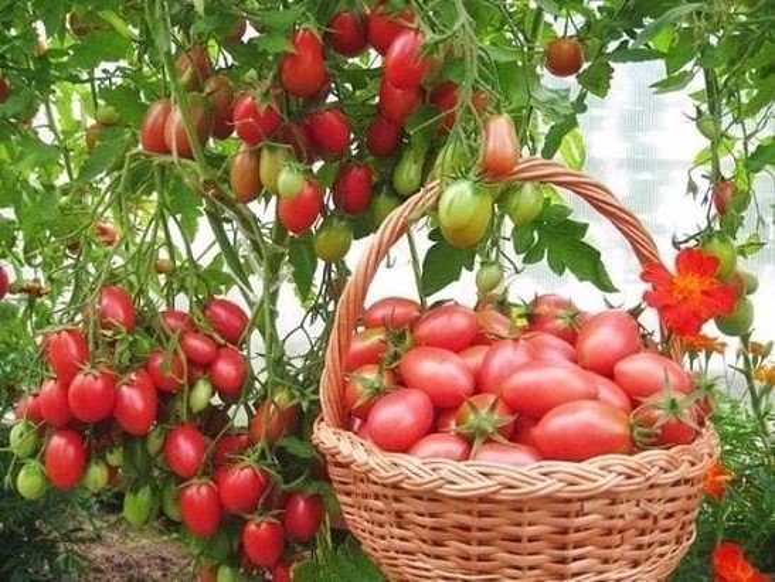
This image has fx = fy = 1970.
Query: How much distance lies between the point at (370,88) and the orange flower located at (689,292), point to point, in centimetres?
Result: 36 centimetres.
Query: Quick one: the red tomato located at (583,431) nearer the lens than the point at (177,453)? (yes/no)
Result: Yes.
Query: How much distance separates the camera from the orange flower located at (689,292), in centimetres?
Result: 137 centimetres.
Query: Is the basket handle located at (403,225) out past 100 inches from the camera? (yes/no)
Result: No.
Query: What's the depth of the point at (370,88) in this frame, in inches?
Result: 63 inches.
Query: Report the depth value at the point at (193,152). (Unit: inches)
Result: 57 inches.
